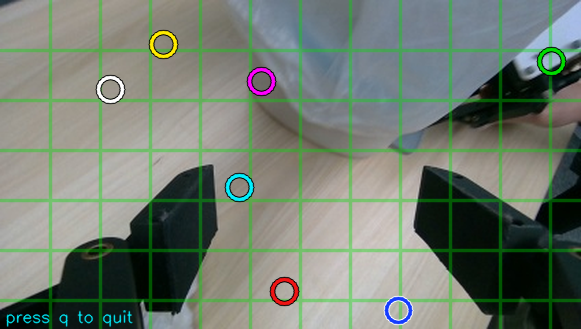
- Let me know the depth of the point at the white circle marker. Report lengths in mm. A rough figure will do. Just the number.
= 310
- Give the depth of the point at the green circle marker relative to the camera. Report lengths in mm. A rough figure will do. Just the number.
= 236
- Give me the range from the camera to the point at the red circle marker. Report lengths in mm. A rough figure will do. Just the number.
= 265
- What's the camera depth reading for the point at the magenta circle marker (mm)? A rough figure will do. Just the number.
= 302
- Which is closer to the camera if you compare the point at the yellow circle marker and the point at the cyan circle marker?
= point at the cyan circle marker
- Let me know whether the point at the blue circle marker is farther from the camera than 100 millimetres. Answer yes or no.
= Yes
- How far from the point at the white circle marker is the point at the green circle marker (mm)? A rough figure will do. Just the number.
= 404
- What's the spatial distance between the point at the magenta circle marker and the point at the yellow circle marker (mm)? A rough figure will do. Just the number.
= 138
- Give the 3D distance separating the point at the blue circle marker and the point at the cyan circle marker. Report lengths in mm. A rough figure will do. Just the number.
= 191
